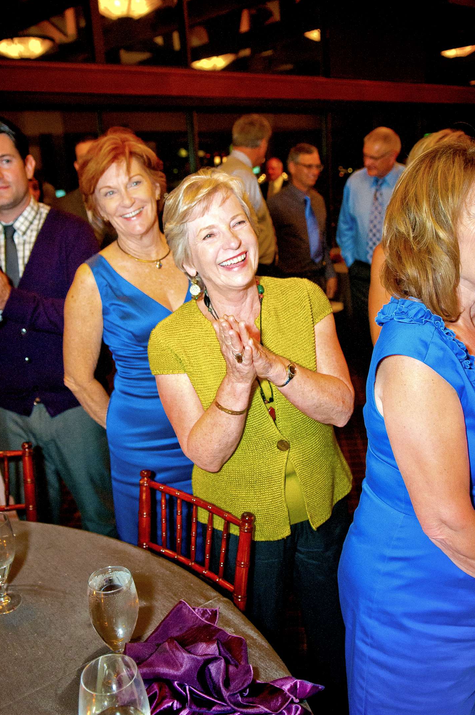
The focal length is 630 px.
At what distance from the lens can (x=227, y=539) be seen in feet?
5.20

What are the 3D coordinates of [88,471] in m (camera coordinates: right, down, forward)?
(-0.62, 0.48, 2.64)

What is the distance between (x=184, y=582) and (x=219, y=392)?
1.49ft

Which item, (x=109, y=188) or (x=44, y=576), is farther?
(x=109, y=188)

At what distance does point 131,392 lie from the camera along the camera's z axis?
2.29 metres

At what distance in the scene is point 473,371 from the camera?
1.28m

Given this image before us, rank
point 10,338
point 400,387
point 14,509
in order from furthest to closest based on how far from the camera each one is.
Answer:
point 10,338 > point 14,509 > point 400,387

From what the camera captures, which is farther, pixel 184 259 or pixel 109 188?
pixel 109 188

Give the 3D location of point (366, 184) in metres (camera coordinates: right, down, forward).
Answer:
(1.05, -1.41, 5.13)

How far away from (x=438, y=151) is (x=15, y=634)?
1.32 metres

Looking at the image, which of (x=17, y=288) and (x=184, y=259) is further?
(x=17, y=288)

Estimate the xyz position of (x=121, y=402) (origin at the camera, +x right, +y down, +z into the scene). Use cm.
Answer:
(-42, 16, 232)

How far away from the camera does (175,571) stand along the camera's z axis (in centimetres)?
146

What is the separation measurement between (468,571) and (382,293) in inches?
50.4

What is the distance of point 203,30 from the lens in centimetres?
594

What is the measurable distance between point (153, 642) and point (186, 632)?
0.06 m

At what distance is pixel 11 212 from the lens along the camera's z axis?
2.64 metres

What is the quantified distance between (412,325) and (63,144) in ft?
15.2

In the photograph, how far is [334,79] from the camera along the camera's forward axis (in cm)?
688

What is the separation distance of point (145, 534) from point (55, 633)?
0.54 m

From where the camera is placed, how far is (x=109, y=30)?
535cm

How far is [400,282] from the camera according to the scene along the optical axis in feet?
4.71

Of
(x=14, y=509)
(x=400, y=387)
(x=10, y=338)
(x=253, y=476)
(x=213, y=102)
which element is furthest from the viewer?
(x=213, y=102)
